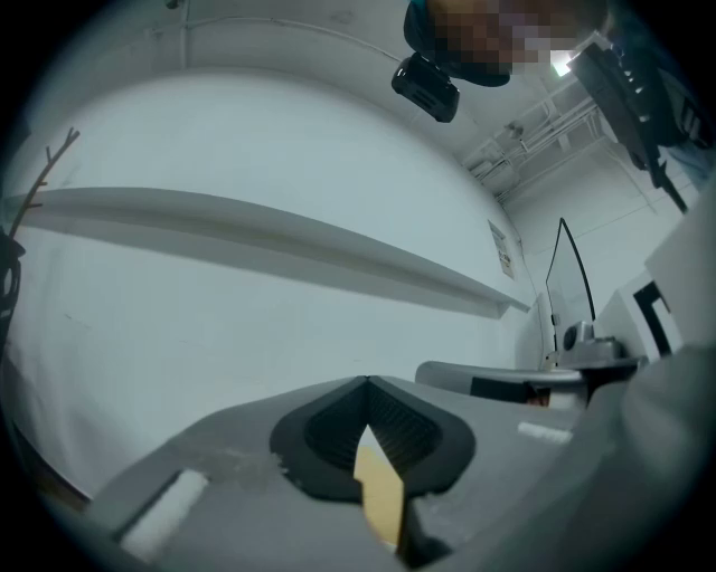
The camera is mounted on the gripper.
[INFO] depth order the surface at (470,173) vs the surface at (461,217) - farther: the surface at (470,173)
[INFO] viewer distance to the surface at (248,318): 18.0 in
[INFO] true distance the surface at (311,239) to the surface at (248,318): 13.2 in
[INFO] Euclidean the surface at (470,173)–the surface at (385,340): 83.5 in
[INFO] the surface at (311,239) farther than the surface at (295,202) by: 4.5 in
